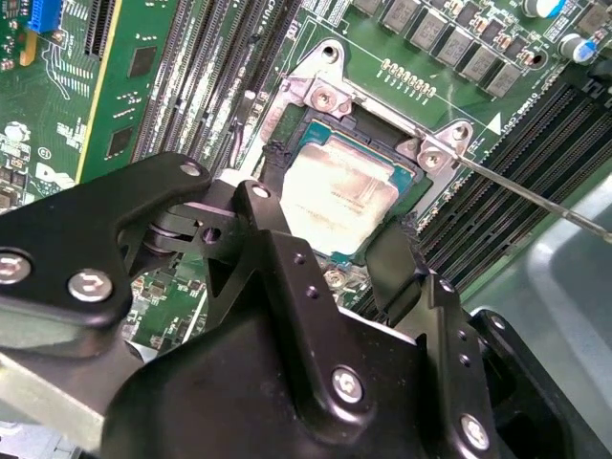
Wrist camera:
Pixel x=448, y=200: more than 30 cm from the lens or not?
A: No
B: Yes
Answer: A
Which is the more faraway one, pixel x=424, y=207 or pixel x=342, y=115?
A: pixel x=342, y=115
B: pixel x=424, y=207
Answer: B
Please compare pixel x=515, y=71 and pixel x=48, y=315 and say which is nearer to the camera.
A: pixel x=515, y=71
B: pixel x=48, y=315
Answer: B
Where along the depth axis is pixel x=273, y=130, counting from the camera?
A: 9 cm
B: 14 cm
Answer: B
